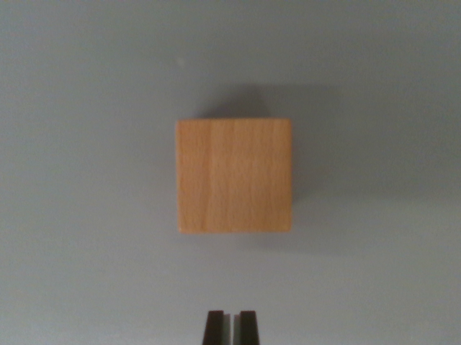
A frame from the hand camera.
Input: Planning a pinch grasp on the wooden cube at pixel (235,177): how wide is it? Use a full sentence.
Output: The wooden cube at pixel (235,177) has a width of 4.3 cm.
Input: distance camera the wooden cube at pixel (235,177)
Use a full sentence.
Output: The range from the camera to the wooden cube at pixel (235,177) is 16.6 cm.
